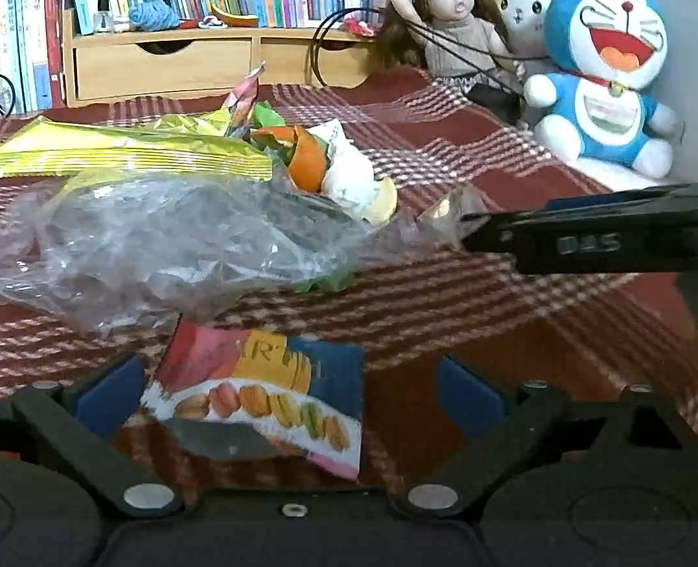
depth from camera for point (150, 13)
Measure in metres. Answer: 0.499 metres
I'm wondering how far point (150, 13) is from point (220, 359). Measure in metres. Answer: 0.535 metres
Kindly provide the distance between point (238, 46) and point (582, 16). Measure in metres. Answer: 0.433 metres
